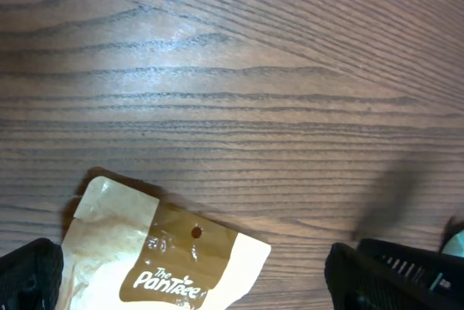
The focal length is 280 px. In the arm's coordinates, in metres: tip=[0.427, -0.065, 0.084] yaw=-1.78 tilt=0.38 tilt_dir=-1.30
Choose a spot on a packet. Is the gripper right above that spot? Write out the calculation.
Packet: pixel (154, 259)
Where the gripper would land: (142, 170)
Error right in the image ≈ 0.002 m
Error up in the image ≈ -0.051 m
Image right, in the arm's axes = (cos(yaw), sin(yaw)) = (cos(-1.78), sin(-1.78)) = (-0.208, -0.978)
Image up, in the arm's axes = (-sin(yaw), cos(yaw)) = (0.978, -0.208)
Move = error right × image right + error up × image up = 0.002 × (-0.208, -0.978) + (-0.051) × (0.978, -0.208) = (-0.050, 0.009) m
New position = tip + move = (0.427, -0.065) + (-0.050, 0.009) = (0.377, -0.056) m
Length of the move = √((-0.050)² + 0.009²) = 0.051 m
Lined up (within 0.02 m)? 0.051 ≥ 0.02, so no
